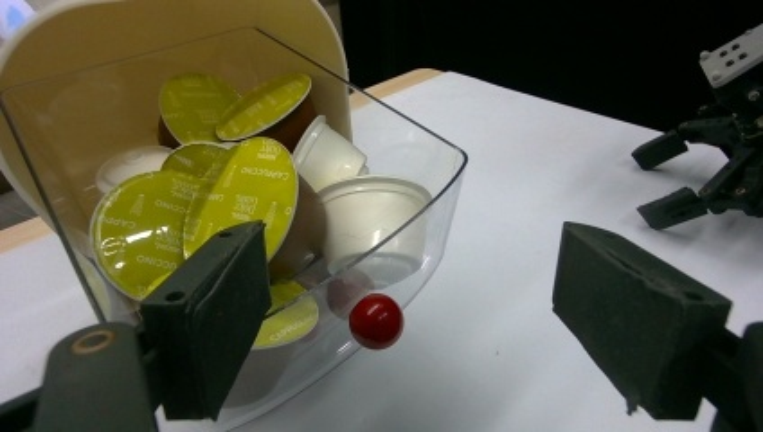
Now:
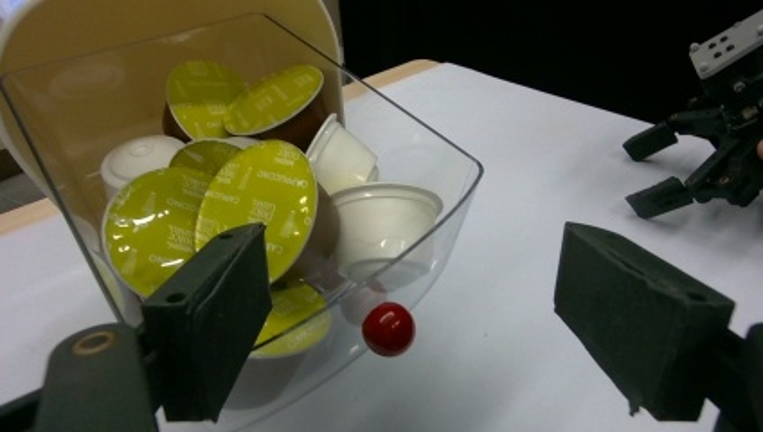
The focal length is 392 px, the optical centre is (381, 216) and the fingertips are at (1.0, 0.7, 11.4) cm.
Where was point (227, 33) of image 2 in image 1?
[219, 43]
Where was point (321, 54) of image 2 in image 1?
[314, 63]
